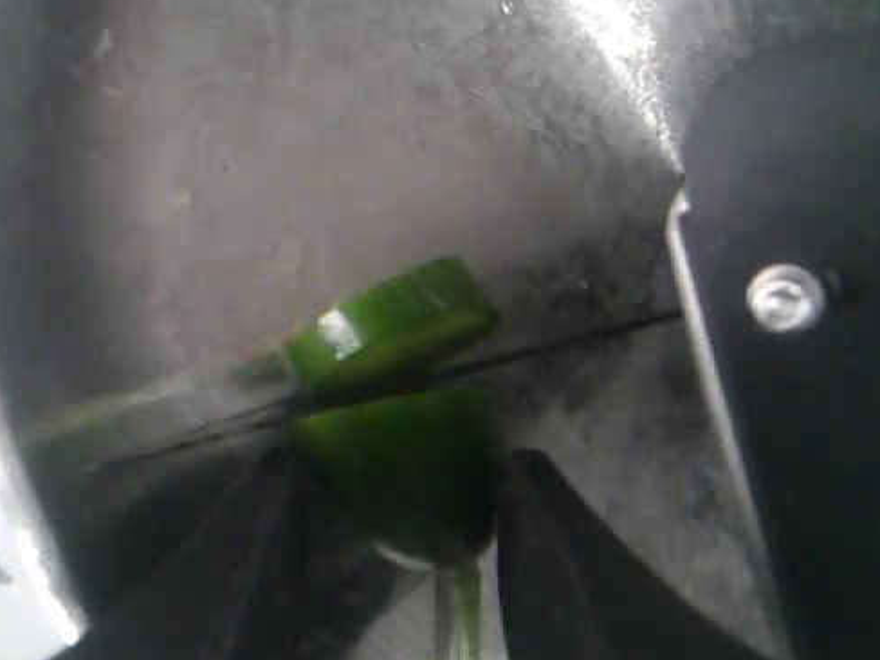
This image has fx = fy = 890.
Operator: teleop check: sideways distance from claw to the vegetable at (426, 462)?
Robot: right: 0.1 in
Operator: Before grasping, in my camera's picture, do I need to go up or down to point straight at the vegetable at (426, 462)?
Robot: up
